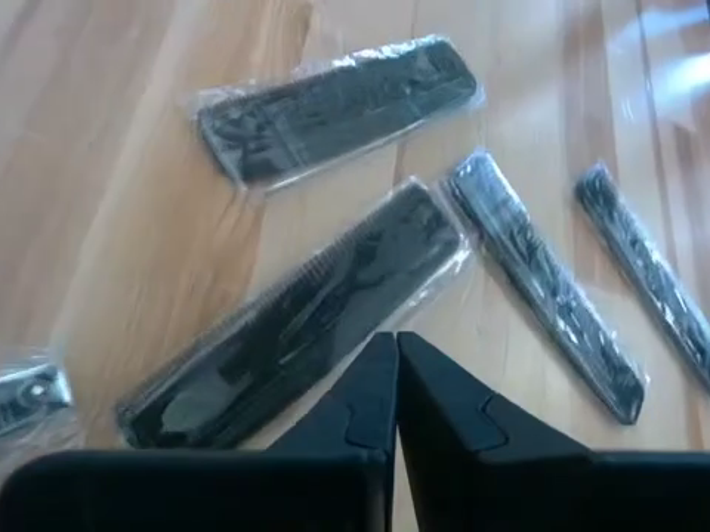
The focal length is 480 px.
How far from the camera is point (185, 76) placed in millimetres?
150

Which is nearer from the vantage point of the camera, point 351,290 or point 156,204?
point 156,204

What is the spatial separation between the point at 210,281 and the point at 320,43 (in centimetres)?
10.2

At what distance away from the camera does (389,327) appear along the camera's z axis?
0.516 ft

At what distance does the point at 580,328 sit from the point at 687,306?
3.42 inches

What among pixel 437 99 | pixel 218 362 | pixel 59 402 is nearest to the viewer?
pixel 59 402

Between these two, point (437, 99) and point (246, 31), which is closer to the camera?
point (246, 31)

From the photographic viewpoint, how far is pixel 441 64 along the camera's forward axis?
20.9cm

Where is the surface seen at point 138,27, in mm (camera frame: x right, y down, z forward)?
(-66, -73, 147)

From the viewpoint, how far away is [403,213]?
174 millimetres

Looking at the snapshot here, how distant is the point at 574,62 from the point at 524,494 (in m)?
0.278

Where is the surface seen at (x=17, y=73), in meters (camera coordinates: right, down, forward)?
(-0.089, -0.051, 0.126)

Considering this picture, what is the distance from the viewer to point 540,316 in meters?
0.191

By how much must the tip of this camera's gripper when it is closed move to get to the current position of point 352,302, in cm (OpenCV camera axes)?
(-1.1, -0.9, 4.4)

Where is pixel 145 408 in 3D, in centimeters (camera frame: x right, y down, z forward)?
(-5.1, 3.5, 11.7)

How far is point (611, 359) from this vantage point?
0.670 feet

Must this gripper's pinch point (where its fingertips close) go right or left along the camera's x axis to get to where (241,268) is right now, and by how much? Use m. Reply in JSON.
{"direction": "left", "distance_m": 0.044}

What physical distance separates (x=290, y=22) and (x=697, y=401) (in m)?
0.248

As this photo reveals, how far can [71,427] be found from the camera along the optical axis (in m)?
0.109

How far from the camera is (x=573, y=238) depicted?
21.7cm

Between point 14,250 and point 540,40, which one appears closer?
point 14,250

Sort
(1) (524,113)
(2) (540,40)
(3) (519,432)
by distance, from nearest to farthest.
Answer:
(3) (519,432), (1) (524,113), (2) (540,40)

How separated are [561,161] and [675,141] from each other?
0.401ft

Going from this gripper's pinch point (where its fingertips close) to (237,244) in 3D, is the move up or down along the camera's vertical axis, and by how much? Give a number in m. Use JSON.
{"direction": "up", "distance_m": 0.026}

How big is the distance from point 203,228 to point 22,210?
4.3 cm

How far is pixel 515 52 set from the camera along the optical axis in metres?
0.240

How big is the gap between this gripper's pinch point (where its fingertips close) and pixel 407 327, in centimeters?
5.2
